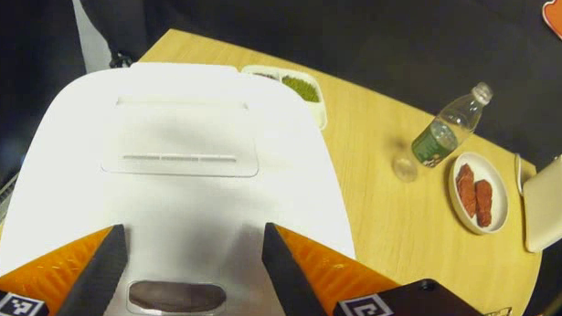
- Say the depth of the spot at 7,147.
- Approx. 58.6 centimetres
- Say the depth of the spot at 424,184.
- Approx. 50.7 centimetres
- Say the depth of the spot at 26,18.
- Approx. 44.9 centimetres
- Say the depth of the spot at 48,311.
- Approx. 6.0 centimetres
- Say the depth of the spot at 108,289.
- Approx. 10.9 centimetres
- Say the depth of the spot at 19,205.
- Approx. 13.8 centimetres
